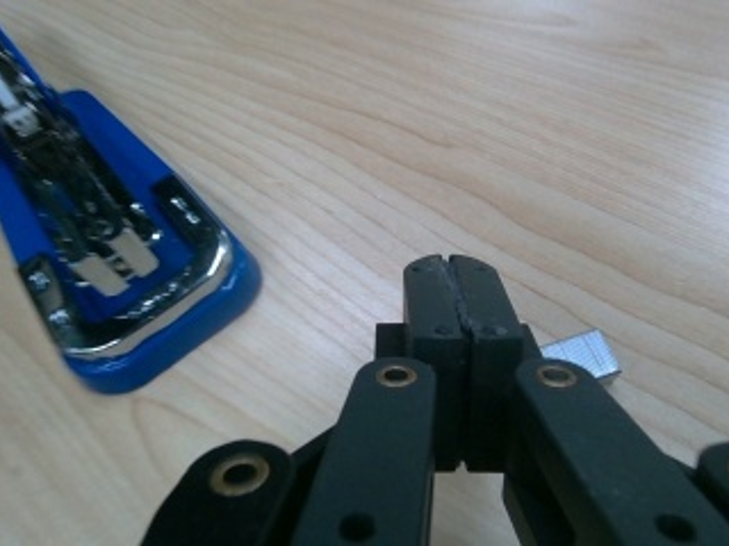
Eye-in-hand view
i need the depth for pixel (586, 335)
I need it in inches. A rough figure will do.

5 inches.

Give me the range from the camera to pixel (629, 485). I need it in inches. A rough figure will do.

2 inches.

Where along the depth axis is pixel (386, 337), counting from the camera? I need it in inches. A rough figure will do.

3 inches.

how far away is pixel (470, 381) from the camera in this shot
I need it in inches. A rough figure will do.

3 inches.

